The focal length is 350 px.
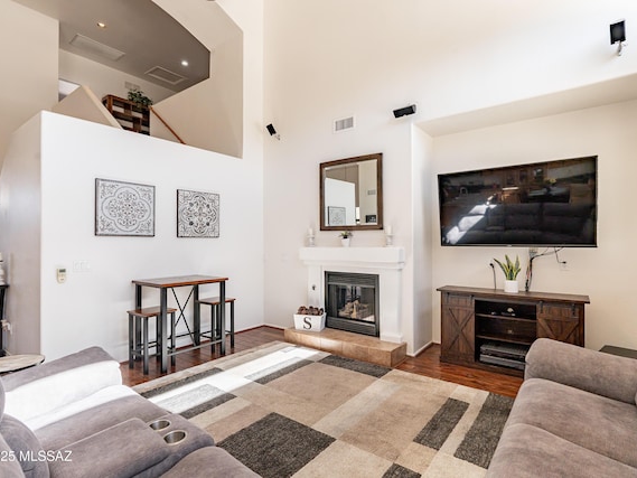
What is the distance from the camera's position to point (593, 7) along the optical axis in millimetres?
2970

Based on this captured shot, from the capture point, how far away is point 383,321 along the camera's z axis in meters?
4.21

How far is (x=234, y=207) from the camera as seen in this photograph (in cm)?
518

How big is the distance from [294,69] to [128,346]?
422cm

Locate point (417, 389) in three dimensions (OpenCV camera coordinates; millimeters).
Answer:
(871, 1321, 3090)

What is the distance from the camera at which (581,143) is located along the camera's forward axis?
3.53 m

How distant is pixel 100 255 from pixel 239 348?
186 centimetres

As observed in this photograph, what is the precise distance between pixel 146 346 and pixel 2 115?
4.88m

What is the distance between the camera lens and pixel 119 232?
3962 millimetres

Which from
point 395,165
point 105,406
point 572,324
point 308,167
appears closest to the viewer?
point 105,406

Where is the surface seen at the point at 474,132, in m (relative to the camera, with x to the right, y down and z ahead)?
(1.87, -1.27, 4.17)

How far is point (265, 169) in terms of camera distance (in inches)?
219

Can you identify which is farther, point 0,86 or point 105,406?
point 0,86

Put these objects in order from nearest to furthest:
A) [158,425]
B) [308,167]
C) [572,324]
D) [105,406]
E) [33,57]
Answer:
[158,425] < [105,406] < [572,324] < [308,167] < [33,57]

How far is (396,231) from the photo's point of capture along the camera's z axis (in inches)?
165

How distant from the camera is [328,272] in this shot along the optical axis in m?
4.76

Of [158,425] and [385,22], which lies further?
[385,22]

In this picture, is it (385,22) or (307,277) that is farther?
(307,277)

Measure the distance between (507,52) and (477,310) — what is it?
2.60 m

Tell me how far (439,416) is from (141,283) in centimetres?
316

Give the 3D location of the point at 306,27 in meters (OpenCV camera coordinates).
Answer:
(-0.17, -2.97, 4.99)

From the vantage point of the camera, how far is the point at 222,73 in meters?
5.69

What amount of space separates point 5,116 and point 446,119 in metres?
6.61
